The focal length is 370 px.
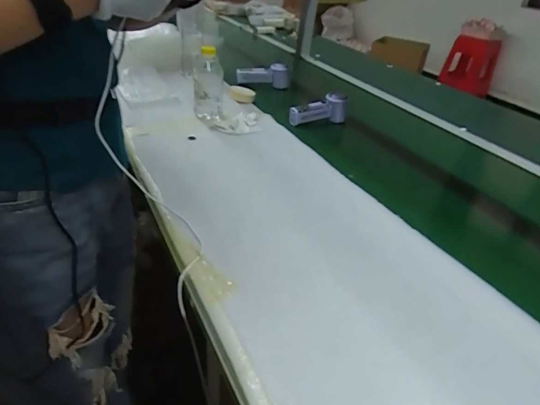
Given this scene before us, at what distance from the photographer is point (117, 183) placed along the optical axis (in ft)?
1.699

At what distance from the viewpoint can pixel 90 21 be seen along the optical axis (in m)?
0.373

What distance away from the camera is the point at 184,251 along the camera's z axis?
1.520 feet

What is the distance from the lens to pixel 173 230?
48.1 centimetres

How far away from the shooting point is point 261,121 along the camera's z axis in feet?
2.641

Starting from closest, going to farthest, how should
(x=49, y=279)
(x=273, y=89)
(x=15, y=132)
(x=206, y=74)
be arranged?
(x=15, y=132) < (x=49, y=279) < (x=206, y=74) < (x=273, y=89)

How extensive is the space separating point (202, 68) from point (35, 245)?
54.3 cm

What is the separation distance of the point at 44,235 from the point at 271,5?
5.227 feet

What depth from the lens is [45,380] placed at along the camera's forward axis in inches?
20.37

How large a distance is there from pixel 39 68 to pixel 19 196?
135 mm

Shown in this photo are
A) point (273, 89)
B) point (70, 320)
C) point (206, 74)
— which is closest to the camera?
point (70, 320)

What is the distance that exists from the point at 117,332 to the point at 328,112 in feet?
2.228

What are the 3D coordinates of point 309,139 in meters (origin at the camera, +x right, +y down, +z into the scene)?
(0.105, -0.168, 0.975)

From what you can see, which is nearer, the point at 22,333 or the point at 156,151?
the point at 22,333

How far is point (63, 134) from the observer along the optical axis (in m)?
0.407

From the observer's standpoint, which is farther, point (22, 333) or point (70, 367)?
point (70, 367)

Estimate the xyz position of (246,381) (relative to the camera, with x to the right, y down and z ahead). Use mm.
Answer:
(-21, 161, 331)

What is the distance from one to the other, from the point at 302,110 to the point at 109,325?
587 mm

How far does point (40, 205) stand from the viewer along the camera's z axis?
413mm

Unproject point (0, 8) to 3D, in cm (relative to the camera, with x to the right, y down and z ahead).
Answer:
(-23.6, -17.0, 32.3)

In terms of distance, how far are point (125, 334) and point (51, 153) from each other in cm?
51.4

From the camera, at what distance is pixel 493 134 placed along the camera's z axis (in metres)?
1.900
